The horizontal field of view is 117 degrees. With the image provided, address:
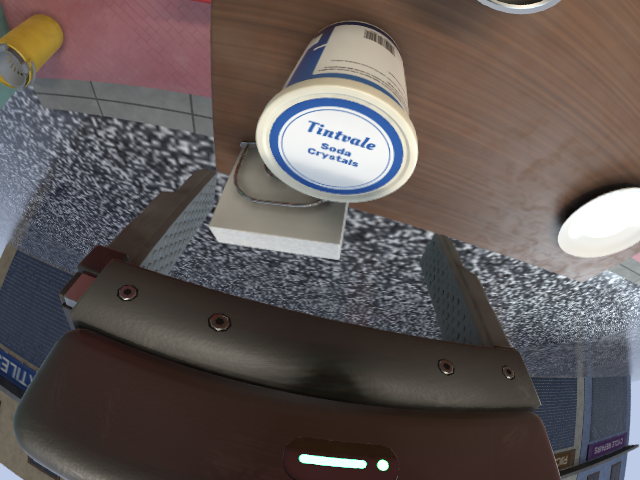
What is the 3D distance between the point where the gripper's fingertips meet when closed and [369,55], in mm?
127

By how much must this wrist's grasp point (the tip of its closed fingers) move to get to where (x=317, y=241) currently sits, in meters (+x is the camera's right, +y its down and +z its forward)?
(-0.005, 0.012, 0.166)

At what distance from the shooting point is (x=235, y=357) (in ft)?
0.17

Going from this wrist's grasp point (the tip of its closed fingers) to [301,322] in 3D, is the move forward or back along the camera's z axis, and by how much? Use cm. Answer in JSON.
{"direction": "back", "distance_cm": 8.8}

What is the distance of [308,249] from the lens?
1.107ft

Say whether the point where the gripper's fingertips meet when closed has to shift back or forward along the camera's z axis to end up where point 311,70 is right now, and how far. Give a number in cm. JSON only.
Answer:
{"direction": "forward", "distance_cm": 2.7}

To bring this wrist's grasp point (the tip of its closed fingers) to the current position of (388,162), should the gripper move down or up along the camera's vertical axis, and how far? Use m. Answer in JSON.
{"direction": "up", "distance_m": 0.042}

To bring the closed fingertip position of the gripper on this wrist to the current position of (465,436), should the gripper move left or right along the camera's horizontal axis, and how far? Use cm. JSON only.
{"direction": "right", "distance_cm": 2.6}

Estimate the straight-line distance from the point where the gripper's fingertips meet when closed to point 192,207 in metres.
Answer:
0.06

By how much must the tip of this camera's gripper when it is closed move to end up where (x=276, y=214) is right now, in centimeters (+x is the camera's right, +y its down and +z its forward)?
(-5.0, -1.7, 18.4)

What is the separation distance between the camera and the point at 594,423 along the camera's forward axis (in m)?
6.96

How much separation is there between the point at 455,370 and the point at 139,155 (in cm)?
200.2

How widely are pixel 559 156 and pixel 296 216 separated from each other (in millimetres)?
326

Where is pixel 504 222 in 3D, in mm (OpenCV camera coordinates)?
(286, -27, 429)

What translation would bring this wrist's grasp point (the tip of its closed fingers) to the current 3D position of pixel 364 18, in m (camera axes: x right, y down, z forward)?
(0.036, -0.180, 0.069)

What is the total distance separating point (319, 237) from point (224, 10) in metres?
0.25

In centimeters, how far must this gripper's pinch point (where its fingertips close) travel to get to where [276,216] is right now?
19.0

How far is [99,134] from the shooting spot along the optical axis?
1490 millimetres

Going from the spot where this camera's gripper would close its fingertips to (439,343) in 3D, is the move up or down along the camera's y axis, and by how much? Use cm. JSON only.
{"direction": "down", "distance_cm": 3.5}

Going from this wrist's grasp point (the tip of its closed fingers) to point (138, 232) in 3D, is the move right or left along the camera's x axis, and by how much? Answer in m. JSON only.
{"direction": "left", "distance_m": 0.061}
